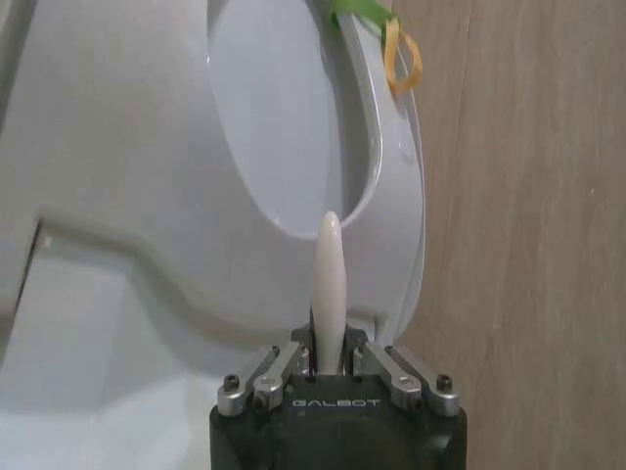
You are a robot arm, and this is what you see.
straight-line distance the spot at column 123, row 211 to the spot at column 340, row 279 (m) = 0.148
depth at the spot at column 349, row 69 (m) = 0.409
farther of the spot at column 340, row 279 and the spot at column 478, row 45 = spot at column 478, row 45
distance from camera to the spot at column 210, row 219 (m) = 0.239
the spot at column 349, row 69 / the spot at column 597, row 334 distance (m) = 0.458
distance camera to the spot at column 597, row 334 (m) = 0.460
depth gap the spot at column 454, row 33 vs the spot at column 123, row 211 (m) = 0.569
